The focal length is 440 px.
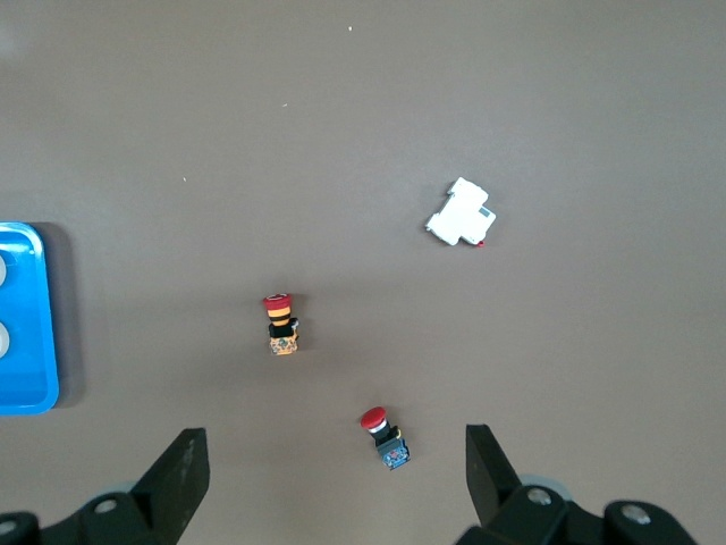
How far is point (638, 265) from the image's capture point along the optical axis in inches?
22.80

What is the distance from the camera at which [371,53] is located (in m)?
0.563

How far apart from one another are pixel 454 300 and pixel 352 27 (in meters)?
0.379

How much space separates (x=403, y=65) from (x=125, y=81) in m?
0.368

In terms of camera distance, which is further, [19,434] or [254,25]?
[19,434]

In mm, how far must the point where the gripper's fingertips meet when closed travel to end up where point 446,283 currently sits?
446

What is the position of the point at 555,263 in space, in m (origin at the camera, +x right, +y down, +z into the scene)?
(0.253, -0.014, 0.583)

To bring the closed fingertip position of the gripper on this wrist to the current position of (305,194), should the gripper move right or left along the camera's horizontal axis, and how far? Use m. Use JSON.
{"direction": "left", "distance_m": 0.069}

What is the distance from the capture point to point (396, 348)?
1.978 feet

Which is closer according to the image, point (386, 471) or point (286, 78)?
point (286, 78)

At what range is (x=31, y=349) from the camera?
2.026 ft

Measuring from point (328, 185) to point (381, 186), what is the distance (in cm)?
7.1

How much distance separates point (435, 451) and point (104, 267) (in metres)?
0.528

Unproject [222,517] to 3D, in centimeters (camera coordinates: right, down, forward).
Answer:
(-20.9, 35.7, 64.0)

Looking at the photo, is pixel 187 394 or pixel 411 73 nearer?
pixel 411 73

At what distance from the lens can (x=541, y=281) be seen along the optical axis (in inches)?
23.08

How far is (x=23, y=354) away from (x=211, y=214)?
0.342 metres

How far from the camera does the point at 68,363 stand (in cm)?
62.2

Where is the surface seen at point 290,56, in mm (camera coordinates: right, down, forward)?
(-97, -283, 567)

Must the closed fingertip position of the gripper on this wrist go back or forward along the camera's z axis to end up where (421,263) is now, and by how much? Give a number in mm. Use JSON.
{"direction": "forward", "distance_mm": 426}

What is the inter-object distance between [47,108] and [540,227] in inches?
26.71

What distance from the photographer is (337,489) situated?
2.062 feet

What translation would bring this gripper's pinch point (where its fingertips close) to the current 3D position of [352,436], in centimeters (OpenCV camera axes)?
(-0.8, 16.9, 45.5)

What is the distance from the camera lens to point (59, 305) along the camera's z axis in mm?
613

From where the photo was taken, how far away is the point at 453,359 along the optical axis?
602 mm
